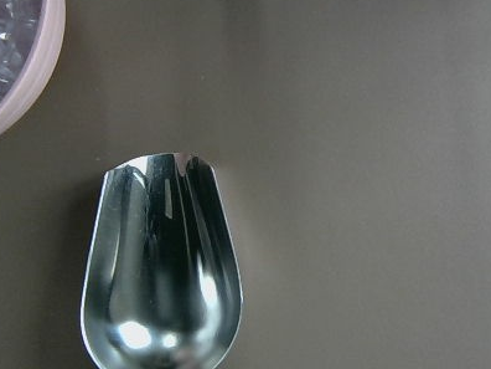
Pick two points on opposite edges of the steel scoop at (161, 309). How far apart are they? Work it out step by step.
Actual span ≈ 9.8 cm
Edge pixels: (82, 299), (239, 320)
Span in pixels = √((239 − 82)² + (320 − 299)²) = 158 px
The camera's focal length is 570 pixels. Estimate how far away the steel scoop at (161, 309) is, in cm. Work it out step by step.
Distance = focal length × actual span ÷ span in pixels = 570 × 9.8 ÷ 158 = 35.4 cm
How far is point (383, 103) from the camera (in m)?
0.398
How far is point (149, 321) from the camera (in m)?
0.358
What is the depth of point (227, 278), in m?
0.365
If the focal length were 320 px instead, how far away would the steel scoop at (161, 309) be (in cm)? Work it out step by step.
Distance = focal length × actual span ÷ span in pixels = 320 × 9.8 ÷ 158 = 19.8 cm
